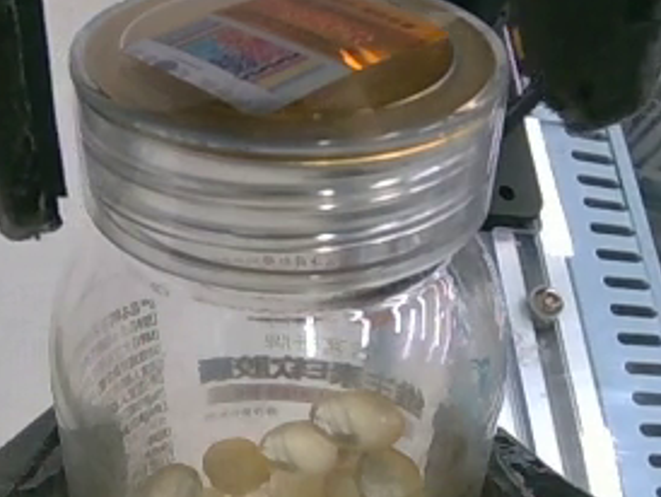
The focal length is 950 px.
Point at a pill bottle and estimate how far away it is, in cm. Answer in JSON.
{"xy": [278, 336], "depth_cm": 8.3}
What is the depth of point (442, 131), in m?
0.074
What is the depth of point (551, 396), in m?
0.300
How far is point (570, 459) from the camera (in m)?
0.291
